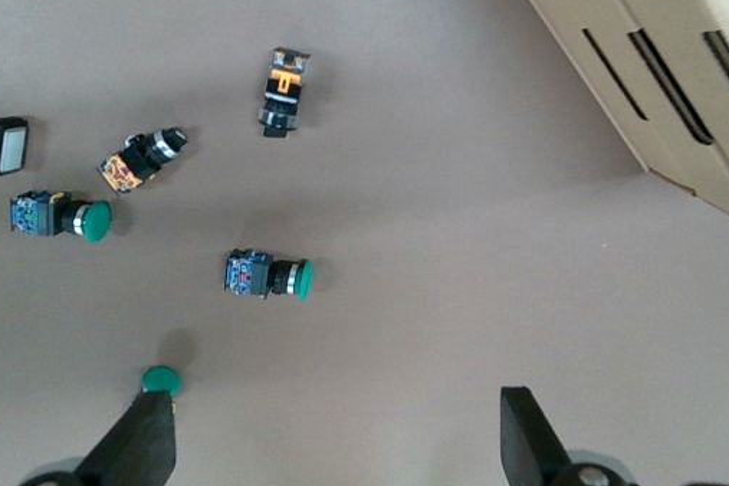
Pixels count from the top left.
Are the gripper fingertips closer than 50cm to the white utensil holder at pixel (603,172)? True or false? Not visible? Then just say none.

none

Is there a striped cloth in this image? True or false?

False

For alignment with the cardboard box at pixel (716,35), how should the TCP move across and up or down in its own frame in cm? Not visible? Then just say none.

17.1 to the right, 12.2 up

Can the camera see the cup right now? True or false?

False

